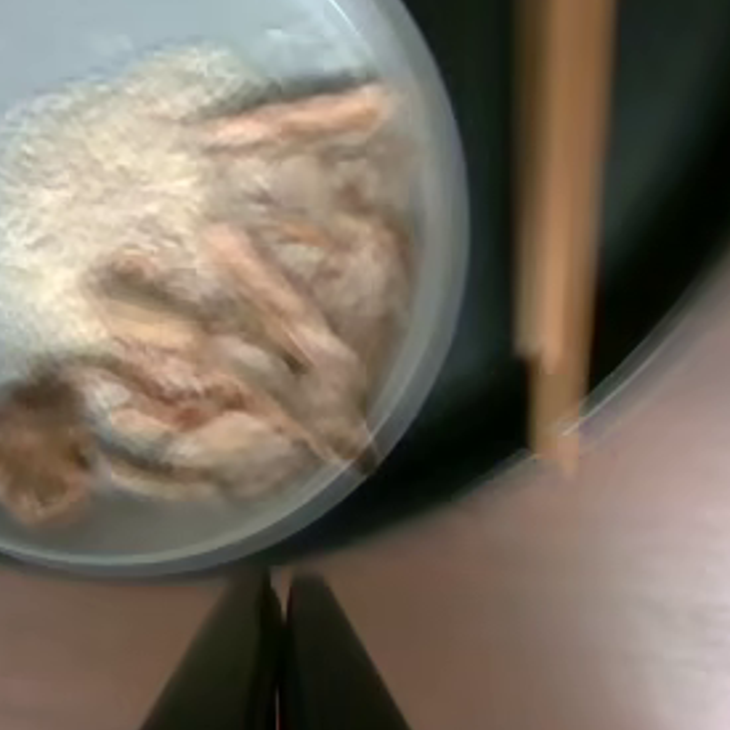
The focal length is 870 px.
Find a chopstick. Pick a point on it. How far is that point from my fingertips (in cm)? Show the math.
Where the fingertips would meet: pixel (271, 614), depth: about 9.5 cm
Chopstick: pixel (566, 25), depth: about 20.6 cm
Ahead = object depth - fingertip depth = 20.6 - 9.5 = 11.1 cm
Right of the fingertips: about 7.0 cm
Down from the fingertips: about -10.0 cm
Distance = sqrt(ahead^2 + right^2 + down^2) = sqrt(11.1^2 + 7.0^2 + (-10.0)^2) = 16.5 cm
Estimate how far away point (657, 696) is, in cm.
24.9
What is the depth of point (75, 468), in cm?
23.9
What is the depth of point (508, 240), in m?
0.224
